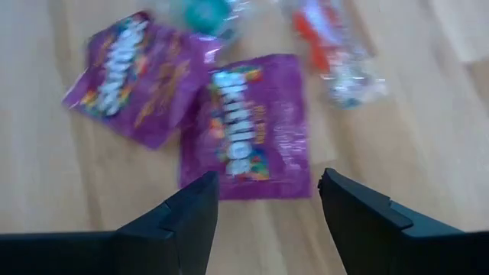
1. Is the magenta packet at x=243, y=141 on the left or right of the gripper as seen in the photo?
Left.
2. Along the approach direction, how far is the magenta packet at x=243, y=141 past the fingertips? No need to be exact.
0.03 meters.
